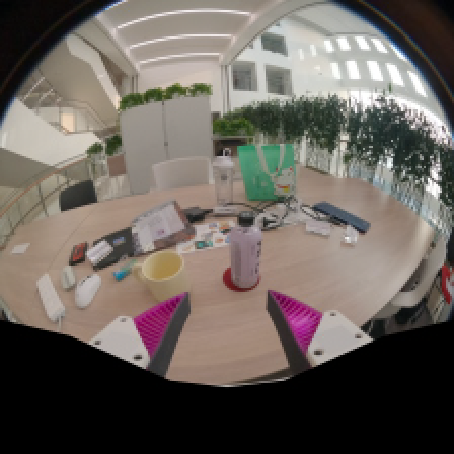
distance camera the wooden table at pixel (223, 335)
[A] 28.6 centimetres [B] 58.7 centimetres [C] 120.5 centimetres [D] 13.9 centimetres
A

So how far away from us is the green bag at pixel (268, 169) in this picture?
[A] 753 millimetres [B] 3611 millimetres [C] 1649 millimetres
A

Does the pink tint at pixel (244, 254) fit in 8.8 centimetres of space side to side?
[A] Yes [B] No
A

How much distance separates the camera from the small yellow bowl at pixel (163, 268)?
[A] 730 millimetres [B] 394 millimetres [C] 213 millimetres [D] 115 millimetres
B

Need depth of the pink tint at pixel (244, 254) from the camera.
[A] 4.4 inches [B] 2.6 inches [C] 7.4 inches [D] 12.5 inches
D

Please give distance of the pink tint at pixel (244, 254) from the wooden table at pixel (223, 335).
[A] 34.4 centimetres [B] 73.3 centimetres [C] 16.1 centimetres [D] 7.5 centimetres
C

